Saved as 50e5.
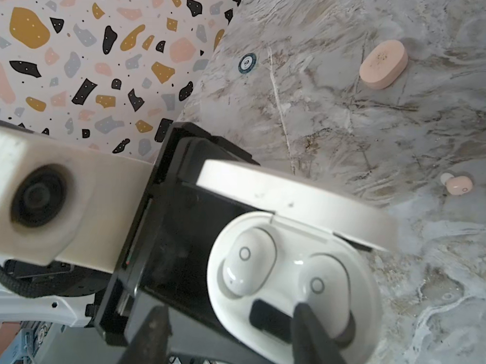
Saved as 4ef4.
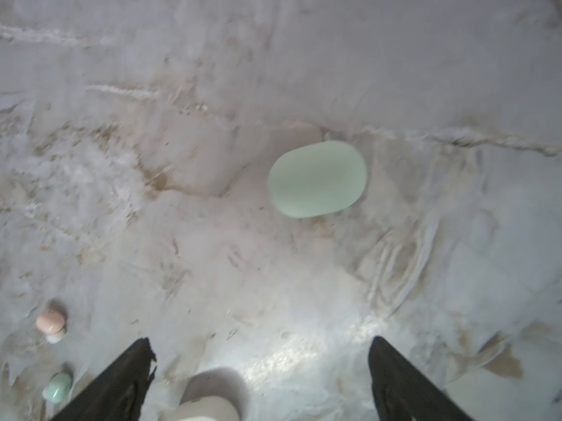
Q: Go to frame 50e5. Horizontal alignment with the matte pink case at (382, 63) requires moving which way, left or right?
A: Right.
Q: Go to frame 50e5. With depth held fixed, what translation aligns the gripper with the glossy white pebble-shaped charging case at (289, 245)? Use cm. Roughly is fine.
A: 2 cm right and 1 cm up.
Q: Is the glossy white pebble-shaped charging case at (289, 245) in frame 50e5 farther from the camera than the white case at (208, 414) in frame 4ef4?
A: No.
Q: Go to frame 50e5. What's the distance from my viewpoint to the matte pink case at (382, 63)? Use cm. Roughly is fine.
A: Approx. 40 cm.
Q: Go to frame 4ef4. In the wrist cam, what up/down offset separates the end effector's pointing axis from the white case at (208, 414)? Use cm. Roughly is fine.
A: 11 cm down.
